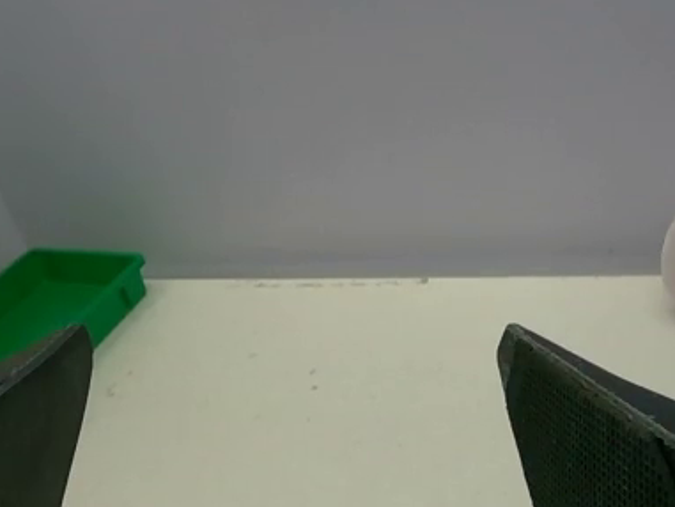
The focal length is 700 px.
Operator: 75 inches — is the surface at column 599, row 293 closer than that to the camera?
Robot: Yes.
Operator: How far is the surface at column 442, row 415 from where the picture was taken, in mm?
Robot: 709 millimetres.
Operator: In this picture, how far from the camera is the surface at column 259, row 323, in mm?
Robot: 906 millimetres.
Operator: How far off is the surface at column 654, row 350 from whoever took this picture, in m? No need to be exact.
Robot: 0.72 metres.
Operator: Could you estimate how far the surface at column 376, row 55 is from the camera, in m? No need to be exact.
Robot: 0.81 metres.
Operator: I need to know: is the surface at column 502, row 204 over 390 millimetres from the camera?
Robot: Yes.
